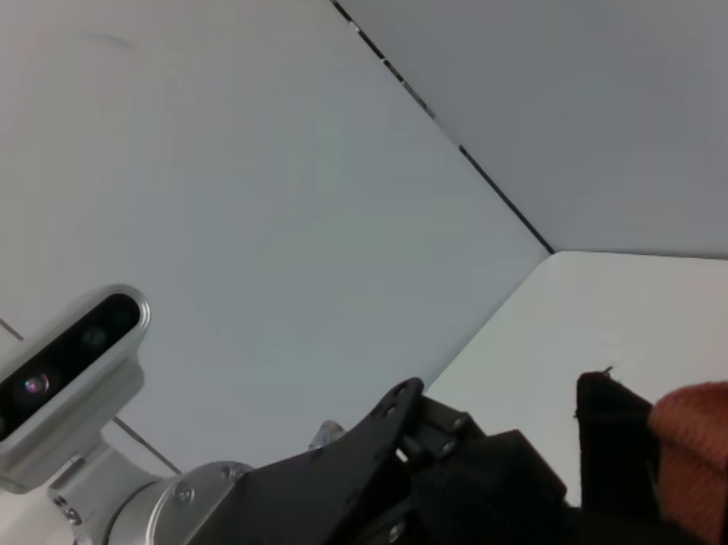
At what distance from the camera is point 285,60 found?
0.744 metres

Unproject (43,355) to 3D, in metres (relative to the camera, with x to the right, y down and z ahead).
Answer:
(-0.096, 0.025, 0.242)

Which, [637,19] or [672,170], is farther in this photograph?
[672,170]

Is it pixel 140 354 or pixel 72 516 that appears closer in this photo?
pixel 72 516

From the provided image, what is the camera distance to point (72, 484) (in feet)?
0.870

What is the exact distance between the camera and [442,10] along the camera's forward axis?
0.654 m

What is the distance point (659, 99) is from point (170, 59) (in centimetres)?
40.8

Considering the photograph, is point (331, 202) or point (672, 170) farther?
point (331, 202)

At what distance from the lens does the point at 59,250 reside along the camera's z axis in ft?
2.290

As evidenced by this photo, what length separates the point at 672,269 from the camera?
0.657 m

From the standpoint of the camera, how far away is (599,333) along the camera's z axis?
663mm

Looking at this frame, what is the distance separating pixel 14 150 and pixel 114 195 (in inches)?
3.44

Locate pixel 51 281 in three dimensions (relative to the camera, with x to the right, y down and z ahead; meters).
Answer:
(-0.270, 0.007, 0.699)

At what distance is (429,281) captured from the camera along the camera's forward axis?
0.820m

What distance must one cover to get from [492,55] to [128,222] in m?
0.343

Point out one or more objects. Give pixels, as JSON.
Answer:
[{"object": "strap", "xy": [711, 454]}, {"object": "bag", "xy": [616, 428]}]

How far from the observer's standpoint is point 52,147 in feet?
2.251

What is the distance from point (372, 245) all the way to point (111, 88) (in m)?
0.279
